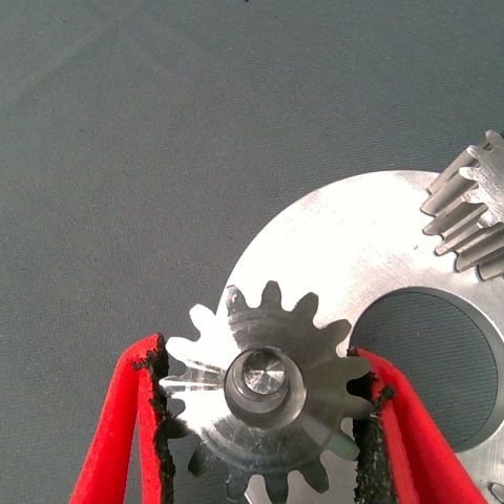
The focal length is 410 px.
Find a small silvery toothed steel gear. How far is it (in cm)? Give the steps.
Pixel: (263, 387)
Edge pixels: (179, 422), (364, 359)
Size in the image = sqrt((364 - 179)^2 + (422 - 359)^2) = 195 px
Real size: about 3.8 cm
Depth = focal length * real size / size in the image = 410 * 3.8 / 195 = 8.0 cm
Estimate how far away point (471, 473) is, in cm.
11.4
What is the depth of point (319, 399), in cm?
7.5
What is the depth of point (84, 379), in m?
0.132
